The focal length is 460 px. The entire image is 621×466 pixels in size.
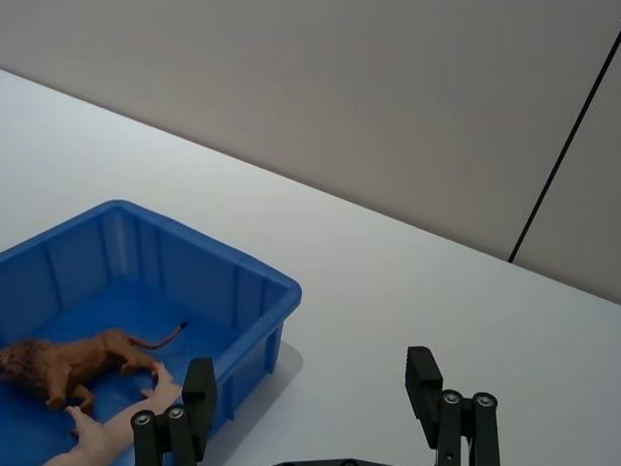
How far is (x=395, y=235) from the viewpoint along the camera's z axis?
502mm

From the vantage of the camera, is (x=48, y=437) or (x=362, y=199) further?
(x=362, y=199)

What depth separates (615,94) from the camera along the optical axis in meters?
0.39

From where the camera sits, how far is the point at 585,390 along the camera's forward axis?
1.159 ft

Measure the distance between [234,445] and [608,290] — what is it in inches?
15.43

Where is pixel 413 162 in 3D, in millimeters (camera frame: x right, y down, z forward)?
(110, -76, 501)

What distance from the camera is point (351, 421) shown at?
303 mm

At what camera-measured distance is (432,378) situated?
6.17 inches

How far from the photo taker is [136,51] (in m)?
0.62

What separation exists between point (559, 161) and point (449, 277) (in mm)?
147

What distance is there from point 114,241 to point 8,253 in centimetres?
8.3

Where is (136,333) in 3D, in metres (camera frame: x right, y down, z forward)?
(-0.131, 0.076, 0.339)

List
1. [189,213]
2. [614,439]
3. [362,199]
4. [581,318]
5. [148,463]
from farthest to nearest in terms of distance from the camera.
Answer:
1. [362,199]
2. [189,213]
3. [581,318]
4. [614,439]
5. [148,463]

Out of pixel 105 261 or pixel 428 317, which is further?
pixel 428 317

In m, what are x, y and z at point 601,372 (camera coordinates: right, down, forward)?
(0.236, 0.113, 0.372)

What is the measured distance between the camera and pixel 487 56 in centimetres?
42.2

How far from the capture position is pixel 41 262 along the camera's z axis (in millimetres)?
310

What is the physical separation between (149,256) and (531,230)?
369mm

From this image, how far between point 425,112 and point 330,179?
0.466 ft

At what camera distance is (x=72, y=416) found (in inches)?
9.78

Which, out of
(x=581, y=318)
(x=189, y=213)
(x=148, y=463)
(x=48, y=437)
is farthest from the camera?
(x=189, y=213)

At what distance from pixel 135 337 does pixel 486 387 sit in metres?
0.26

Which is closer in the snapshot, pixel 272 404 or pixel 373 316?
pixel 272 404
